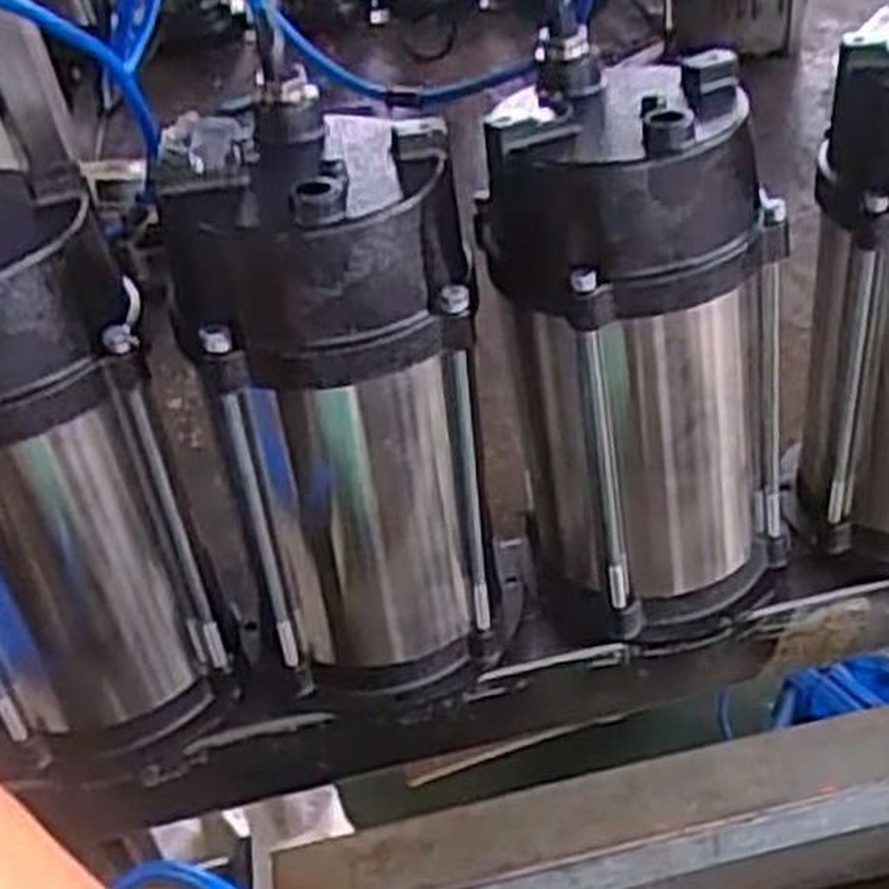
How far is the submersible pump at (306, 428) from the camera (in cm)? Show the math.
Opposite edges: (294, 84), (375, 699)
True size: about 27.9 cm
Size in pixels = sqrt((375 - 294)^2 + (699 - 84)^2) = 620 px
Focal length: about 1200 px
Distance from the camera = focal length * true size / size in pixels = 1200 * 27.9 / 620 = 54.0 cm
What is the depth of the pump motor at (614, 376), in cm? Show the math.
Opposite edges: (578, 33), (681, 627)
True size: about 28.3 cm
Size in pixels = sqrt((681 - 578)^2 + (627 - 33)^2) = 603 px
Distance from the camera = focal length * true size / size in pixels = 1200 * 28.3 / 603 = 56.3 cm
